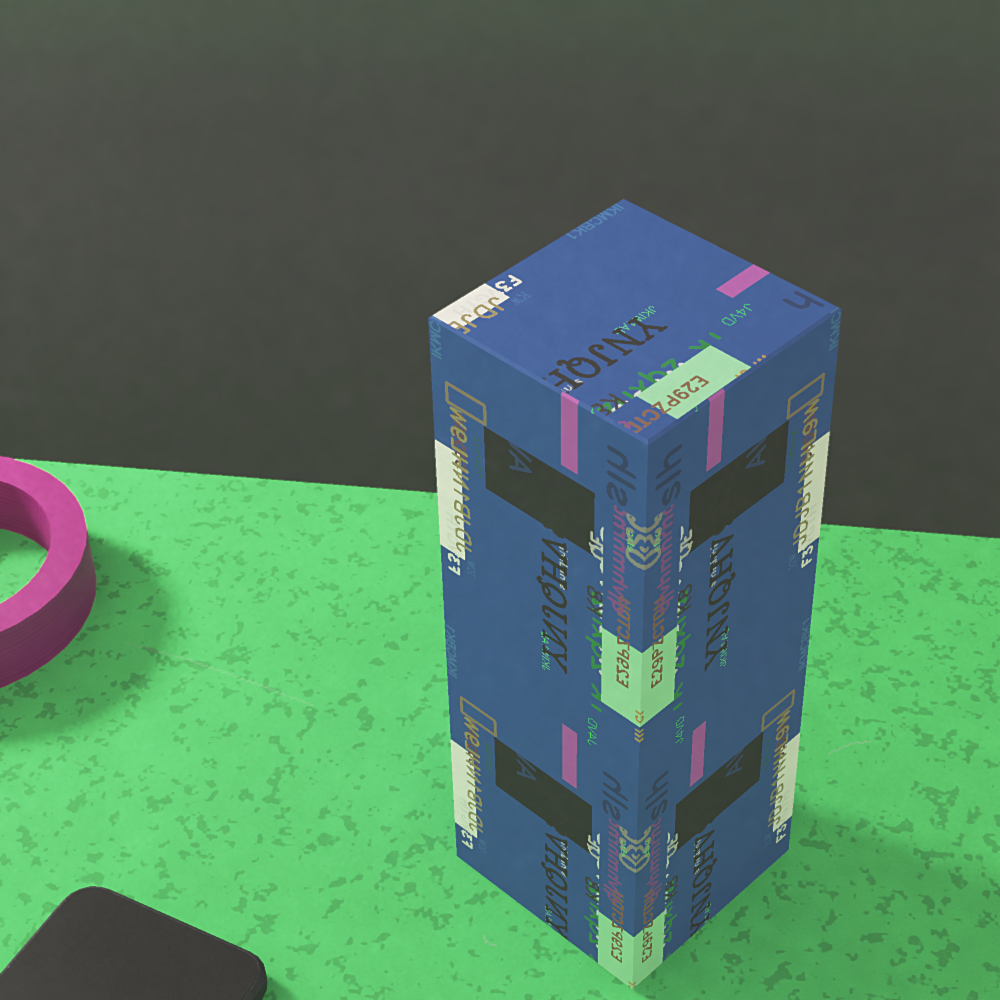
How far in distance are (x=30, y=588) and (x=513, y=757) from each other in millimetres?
203

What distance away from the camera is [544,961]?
652mm

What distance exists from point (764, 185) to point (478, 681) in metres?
0.405

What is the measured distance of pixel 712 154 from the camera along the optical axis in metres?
0.953

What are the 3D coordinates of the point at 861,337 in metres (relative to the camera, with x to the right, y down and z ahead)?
(0.163, -0.073, 1.004)

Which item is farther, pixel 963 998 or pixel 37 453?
pixel 37 453

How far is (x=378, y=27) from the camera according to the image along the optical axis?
93.6 cm

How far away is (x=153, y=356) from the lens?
42.21 inches

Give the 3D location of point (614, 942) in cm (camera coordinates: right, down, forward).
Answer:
(3.3, 12.7, 63.7)

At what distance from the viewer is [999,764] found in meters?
0.707

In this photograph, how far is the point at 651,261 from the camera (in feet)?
1.846

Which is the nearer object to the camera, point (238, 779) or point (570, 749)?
point (570, 749)

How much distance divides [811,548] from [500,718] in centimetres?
9.9

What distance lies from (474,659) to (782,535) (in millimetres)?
94

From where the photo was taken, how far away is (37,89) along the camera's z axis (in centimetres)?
98.1

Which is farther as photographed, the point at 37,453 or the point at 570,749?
the point at 37,453

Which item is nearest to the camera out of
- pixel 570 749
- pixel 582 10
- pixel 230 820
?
pixel 570 749

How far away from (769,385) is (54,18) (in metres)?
0.522

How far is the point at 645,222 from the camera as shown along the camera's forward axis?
57.6 centimetres

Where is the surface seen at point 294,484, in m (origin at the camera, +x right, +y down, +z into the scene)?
(-0.075, -0.006, 0.817)

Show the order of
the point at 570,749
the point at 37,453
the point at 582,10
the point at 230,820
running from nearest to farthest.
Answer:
the point at 570,749, the point at 230,820, the point at 582,10, the point at 37,453

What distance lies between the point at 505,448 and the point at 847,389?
499 millimetres

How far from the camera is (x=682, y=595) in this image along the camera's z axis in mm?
555
